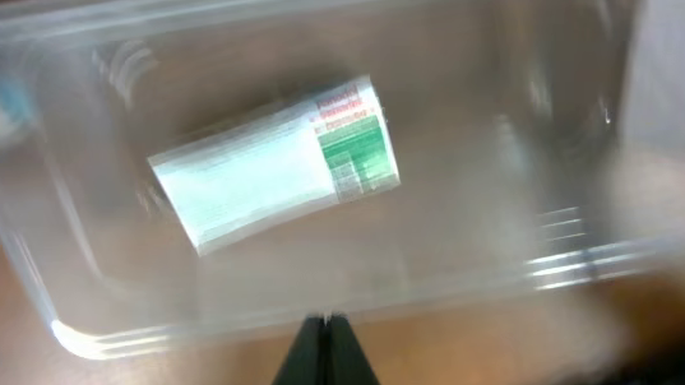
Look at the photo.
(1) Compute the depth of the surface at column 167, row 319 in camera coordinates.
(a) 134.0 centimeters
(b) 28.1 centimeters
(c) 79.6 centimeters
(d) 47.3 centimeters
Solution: b
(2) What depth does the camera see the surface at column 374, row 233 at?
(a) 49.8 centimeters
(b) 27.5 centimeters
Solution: b
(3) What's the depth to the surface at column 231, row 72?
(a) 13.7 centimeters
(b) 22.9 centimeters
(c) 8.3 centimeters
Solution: b
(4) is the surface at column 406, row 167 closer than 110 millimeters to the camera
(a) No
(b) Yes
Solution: a
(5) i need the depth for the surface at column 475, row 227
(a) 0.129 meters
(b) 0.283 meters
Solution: b
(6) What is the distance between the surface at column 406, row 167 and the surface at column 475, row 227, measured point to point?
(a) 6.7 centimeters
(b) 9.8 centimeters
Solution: a
